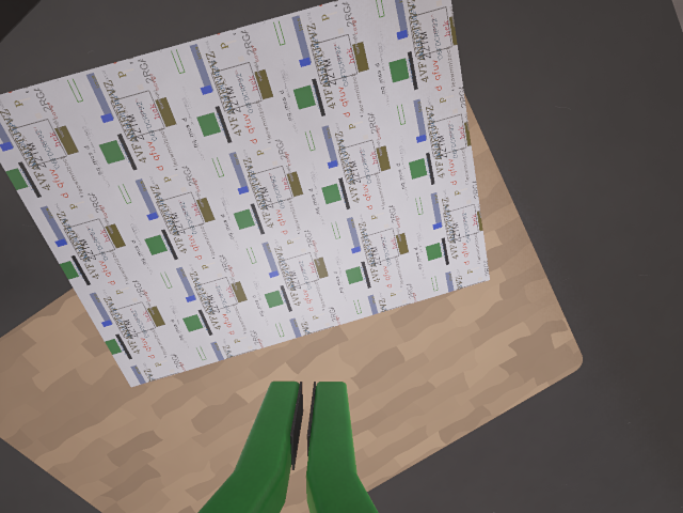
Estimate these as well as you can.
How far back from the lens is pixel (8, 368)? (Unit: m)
0.238 metres
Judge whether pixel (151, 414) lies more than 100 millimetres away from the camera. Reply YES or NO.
YES
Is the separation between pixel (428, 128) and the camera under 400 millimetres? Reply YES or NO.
YES
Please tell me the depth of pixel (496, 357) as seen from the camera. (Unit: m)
0.280 metres
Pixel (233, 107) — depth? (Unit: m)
0.204 metres
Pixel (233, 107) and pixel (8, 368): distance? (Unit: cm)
25.4 centimetres
